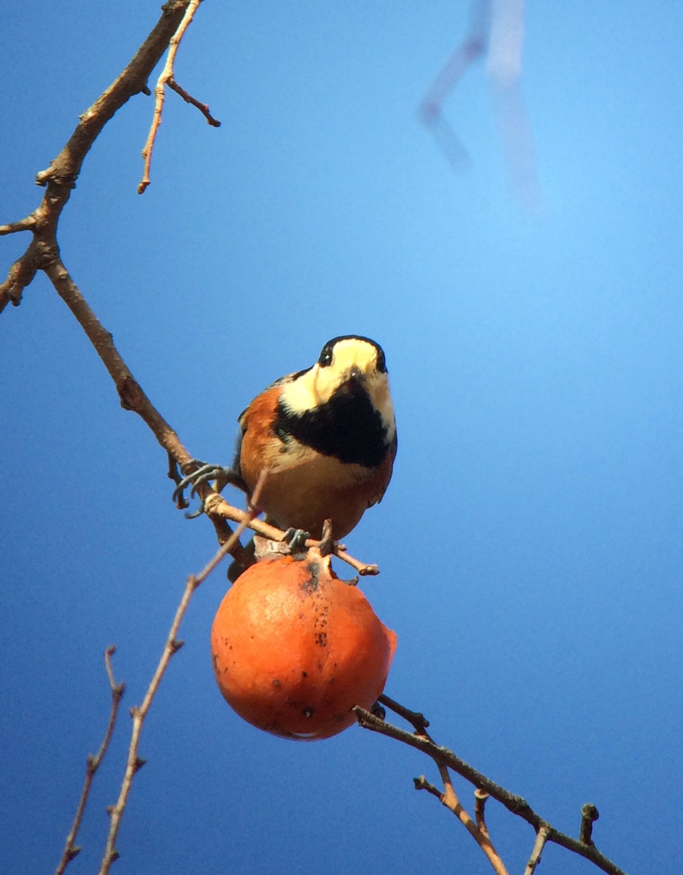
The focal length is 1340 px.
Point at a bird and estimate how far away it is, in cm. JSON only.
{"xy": [321, 439], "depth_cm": 49.1}
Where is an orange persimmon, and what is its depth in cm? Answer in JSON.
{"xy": [298, 648], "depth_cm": 37.4}
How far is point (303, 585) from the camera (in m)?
0.382
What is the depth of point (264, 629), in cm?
37.7
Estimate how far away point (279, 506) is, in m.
0.502
